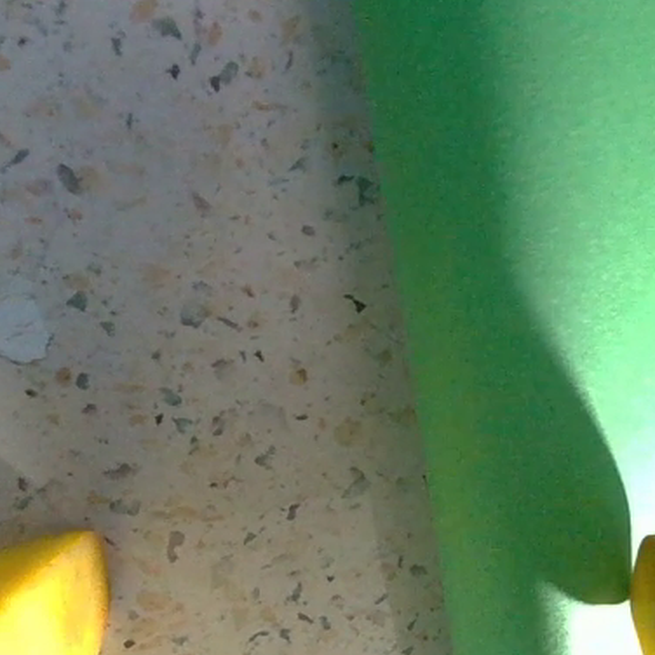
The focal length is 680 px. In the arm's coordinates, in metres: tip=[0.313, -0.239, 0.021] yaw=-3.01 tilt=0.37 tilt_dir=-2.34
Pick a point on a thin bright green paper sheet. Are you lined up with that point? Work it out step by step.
Thin bright green paper sheet: pixel (643, 108)
Spot straight below the gripper: (348, 531)
Offset right in the picture ≈ 0.039 m
Offset up in the picture ≈ 0.061 m
Picture right, in the arm's axes = (cos(yaw), sin(yaw)) = (cos(-3.01), sin(-3.01)) = (-0.991, -0.131)
Picture up, in the arm's axes = (-sin(yaw), cos(yaw)) = (0.131, -0.991)
Move = offset right × picture right + offset up × picture up = 0.039 × (-0.991, -0.131) + 0.061 × (0.131, -0.991) = (-0.031, -0.066) m
Goal = tip + move = (0.313, -0.239) + (-0.031, -0.066) = (0.282, -0.305) m
Distance to move = √((-0.031)² + (-0.066)²) = 0.073 m
Lined up (within 0.02 m)? 0.073 ≥ 0.02, so no
